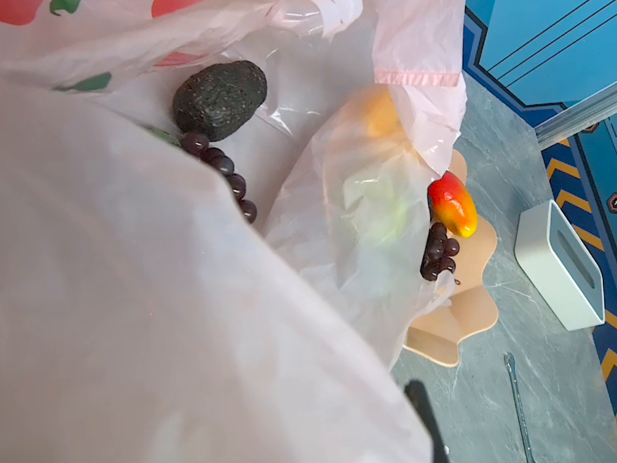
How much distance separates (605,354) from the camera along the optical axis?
2.419 feet

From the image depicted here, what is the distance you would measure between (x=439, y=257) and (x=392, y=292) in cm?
14.6

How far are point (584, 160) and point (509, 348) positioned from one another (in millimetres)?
557

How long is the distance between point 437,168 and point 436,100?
0.212ft

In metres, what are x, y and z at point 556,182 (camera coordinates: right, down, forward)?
(0.590, -0.103, 0.880)

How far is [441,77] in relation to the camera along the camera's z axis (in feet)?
0.811

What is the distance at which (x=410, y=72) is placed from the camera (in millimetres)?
245

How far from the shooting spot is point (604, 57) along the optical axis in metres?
0.706

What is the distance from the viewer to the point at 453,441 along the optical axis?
42.8 centimetres

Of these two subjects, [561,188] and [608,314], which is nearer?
[608,314]

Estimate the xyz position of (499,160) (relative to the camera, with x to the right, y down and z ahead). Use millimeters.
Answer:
(353, -121, 701)

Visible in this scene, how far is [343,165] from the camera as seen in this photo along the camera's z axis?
321 millimetres

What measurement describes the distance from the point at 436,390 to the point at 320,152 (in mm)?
265

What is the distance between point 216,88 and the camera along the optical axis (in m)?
0.322

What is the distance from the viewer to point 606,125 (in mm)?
799

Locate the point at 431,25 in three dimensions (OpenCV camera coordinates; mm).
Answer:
(73, -117, 229)

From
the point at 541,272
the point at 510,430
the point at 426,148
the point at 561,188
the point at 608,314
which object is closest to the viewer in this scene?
the point at 426,148

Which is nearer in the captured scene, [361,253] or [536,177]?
[361,253]

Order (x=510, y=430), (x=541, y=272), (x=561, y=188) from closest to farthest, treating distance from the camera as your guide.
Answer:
1. (x=510, y=430)
2. (x=541, y=272)
3. (x=561, y=188)

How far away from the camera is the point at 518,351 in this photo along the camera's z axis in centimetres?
54.6

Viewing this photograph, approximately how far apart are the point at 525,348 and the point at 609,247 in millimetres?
391

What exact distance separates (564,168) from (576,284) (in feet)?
1.308
